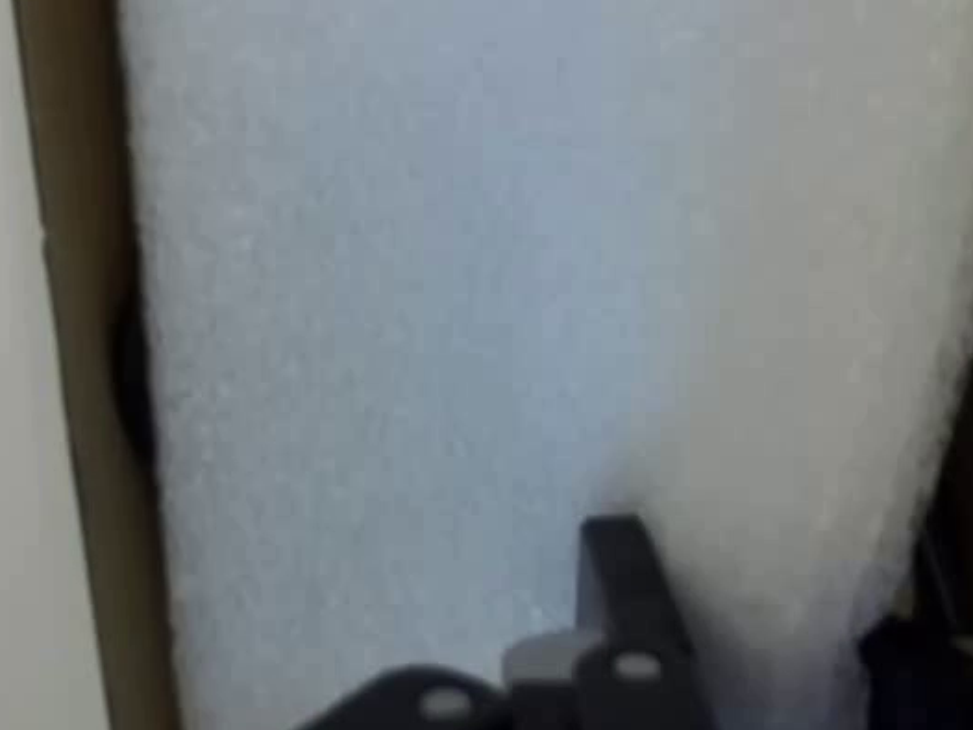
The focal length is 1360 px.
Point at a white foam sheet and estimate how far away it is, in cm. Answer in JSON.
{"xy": [576, 43], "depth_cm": 18.4}
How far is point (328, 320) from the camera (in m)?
0.202
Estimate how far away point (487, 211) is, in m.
0.191
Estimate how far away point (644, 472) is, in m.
0.186
